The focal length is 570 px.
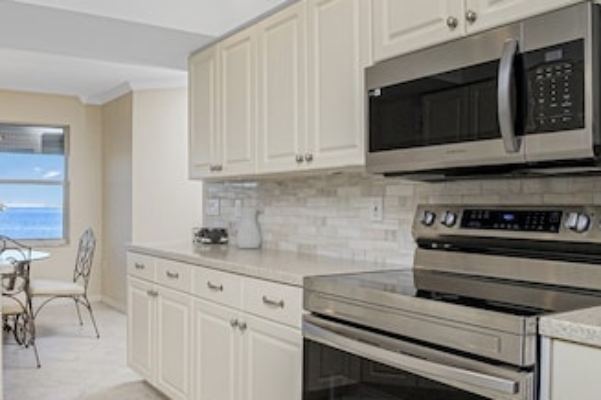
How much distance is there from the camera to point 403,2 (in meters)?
2.23

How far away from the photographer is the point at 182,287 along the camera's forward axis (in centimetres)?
297

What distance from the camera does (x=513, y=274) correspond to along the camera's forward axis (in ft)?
6.88

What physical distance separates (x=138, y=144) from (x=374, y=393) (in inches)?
173

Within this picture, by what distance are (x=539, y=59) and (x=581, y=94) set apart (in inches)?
6.4

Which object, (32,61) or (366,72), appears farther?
(32,61)

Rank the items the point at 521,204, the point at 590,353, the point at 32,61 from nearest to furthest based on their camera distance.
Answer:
the point at 590,353
the point at 521,204
the point at 32,61

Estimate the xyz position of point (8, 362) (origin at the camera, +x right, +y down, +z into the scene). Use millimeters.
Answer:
(-2151, 1207, 3881)

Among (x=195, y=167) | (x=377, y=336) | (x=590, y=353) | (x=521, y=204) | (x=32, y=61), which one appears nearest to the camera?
(x=590, y=353)

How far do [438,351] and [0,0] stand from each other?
2.35 metres

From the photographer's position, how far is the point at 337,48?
2.51 metres

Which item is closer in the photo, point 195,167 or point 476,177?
point 476,177

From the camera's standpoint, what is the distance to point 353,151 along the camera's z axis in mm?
2465

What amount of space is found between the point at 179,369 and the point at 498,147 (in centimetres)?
198

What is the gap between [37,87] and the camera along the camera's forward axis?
18.7 feet

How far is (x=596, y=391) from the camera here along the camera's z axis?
139cm

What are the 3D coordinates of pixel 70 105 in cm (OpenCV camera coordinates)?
(-267, -110, 624)

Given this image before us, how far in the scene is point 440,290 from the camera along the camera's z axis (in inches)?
73.3

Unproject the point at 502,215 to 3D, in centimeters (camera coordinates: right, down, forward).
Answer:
(69, 5, 217)

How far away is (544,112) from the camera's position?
5.89 ft

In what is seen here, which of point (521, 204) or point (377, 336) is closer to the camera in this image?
point (377, 336)

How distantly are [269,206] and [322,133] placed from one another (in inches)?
38.2

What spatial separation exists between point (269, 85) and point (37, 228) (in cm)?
436
